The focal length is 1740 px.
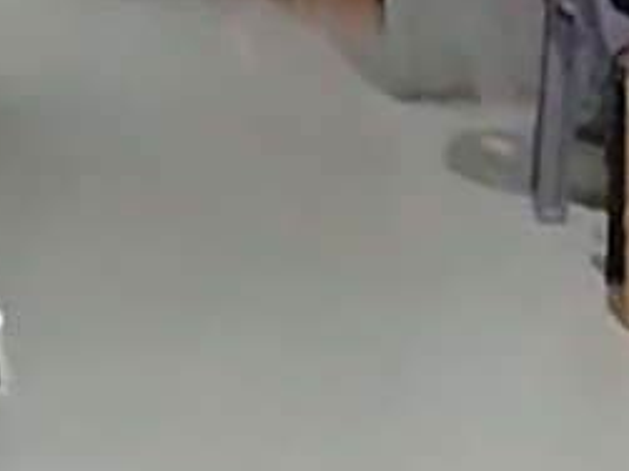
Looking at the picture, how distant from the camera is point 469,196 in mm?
2663

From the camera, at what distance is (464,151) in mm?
2856

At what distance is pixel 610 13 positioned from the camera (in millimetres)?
2341

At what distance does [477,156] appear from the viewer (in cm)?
279.6

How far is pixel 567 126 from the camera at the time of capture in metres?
2.832

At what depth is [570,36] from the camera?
102.33 inches

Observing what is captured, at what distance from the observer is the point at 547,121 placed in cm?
290.1

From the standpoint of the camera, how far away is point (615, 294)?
92.66 inches
